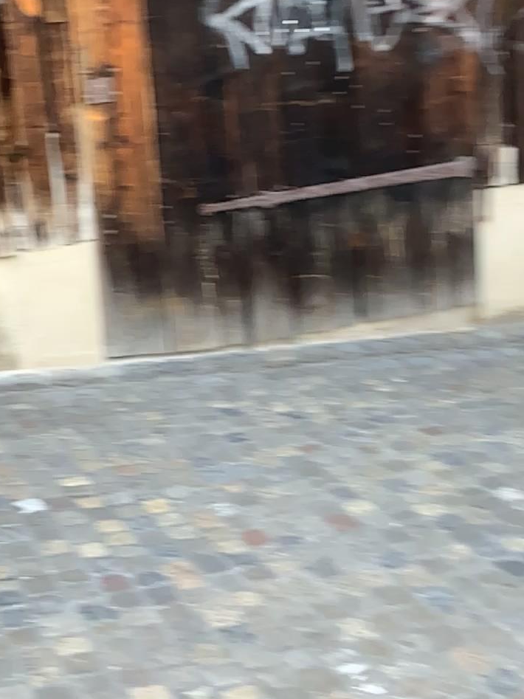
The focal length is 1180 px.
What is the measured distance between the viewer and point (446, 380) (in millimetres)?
5006

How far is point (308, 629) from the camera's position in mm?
3130

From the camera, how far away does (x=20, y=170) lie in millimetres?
4701

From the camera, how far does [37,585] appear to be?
3250mm

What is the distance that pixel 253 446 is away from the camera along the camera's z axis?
4.30 m

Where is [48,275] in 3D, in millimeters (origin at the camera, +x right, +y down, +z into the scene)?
(-891, -304, 4875)

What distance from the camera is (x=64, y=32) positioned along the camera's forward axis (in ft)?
15.1

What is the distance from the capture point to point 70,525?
11.9ft

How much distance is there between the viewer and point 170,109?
15.9ft

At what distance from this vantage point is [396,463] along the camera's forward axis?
13.7ft
